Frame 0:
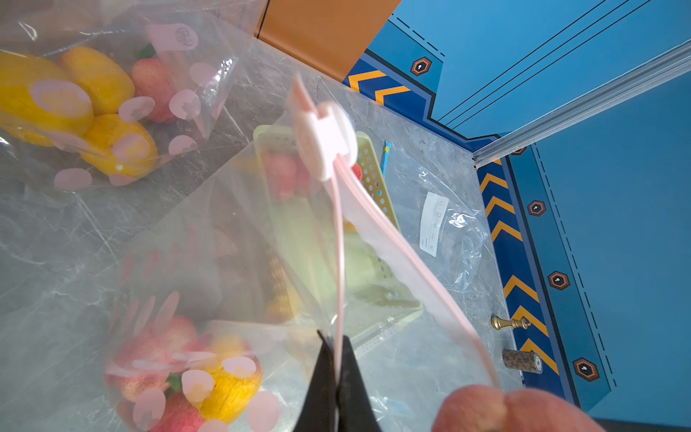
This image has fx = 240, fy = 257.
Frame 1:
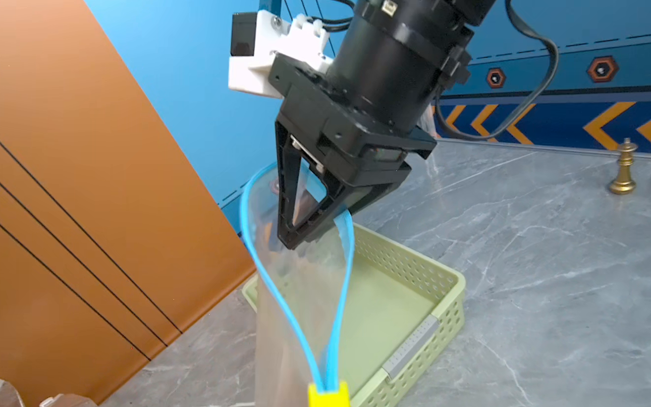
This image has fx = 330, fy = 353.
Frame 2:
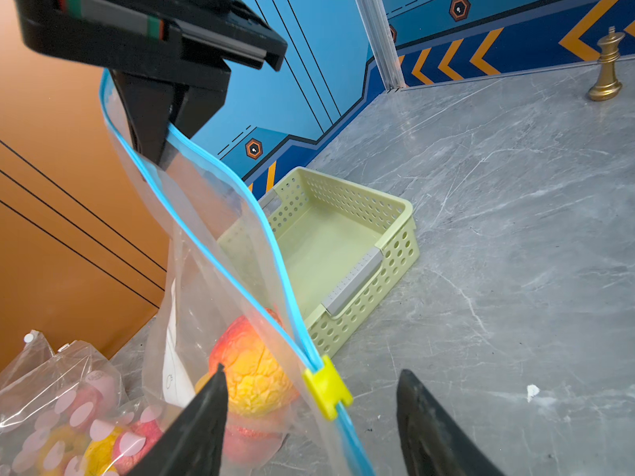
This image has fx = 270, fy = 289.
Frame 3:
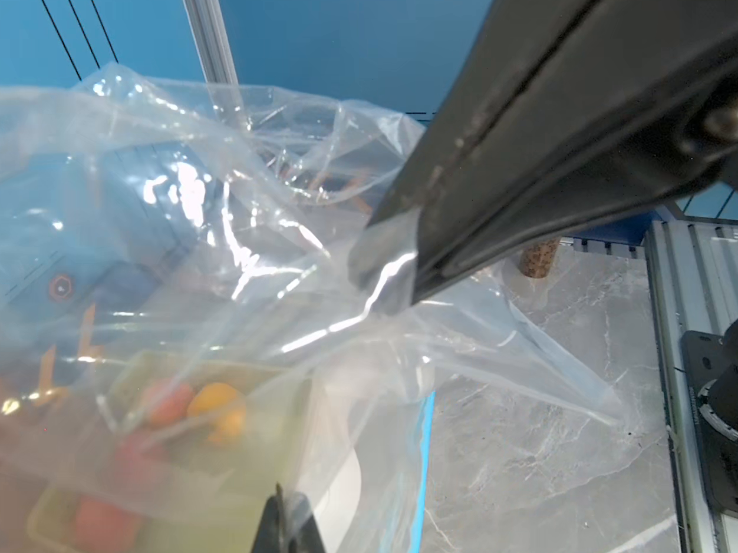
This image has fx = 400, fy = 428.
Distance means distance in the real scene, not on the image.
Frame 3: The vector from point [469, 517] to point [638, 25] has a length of 0.433 m.
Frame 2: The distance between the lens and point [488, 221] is 0.331 m.
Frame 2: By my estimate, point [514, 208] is 0.325 m from the camera.
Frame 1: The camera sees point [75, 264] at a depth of 0.562 m.
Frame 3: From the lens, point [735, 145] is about 0.084 m away.
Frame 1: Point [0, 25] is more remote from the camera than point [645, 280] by 0.098 m.
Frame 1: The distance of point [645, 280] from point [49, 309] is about 0.863 m.
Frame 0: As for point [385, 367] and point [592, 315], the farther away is point [592, 315].
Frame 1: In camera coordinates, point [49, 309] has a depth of 0.551 m.
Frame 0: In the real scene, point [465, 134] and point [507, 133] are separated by 0.144 m, point to point.
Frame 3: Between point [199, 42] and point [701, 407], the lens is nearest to point [701, 407].
